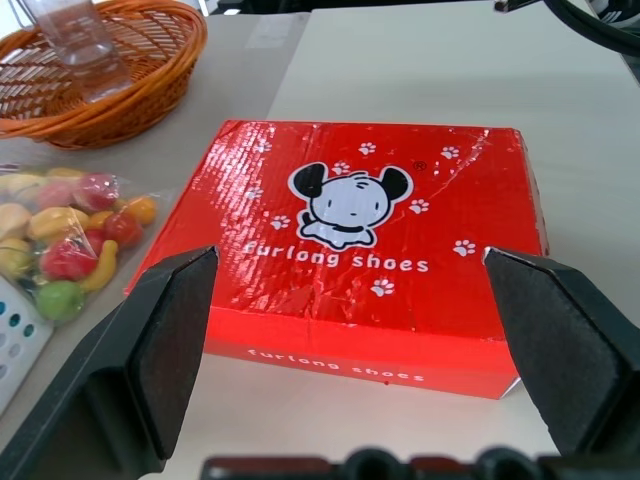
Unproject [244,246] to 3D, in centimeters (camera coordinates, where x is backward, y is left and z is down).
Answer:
(-20.5, 3.9, 0.3)

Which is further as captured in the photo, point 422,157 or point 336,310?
point 422,157

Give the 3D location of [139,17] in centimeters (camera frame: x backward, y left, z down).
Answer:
(-43.8, 20.3, -25.2)

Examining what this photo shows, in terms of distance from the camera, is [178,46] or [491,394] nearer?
[491,394]

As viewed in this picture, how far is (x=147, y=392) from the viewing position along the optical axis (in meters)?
0.062

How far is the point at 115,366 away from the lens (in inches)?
2.30

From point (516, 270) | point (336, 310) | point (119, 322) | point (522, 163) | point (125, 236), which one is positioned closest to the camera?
point (119, 322)

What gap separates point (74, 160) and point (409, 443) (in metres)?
0.393

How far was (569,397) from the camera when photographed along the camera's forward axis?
0.070 meters

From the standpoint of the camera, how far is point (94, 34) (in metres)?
0.386

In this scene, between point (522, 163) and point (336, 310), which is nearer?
point (336, 310)

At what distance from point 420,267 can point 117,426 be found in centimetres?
14.7

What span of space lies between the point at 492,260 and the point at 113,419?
0.091 m

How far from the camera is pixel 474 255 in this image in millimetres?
186

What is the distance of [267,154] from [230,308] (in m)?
0.110

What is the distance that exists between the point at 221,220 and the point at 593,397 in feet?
0.619

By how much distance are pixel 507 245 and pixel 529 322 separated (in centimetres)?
11.5

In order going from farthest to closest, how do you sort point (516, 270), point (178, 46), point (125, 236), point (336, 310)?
point (178, 46)
point (125, 236)
point (336, 310)
point (516, 270)

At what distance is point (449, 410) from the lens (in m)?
0.198

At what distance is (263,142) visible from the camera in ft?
0.848

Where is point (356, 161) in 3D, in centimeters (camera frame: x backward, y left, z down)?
(-23.6, -2.2, -4.8)

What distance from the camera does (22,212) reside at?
284 mm

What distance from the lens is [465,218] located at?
20.1 centimetres
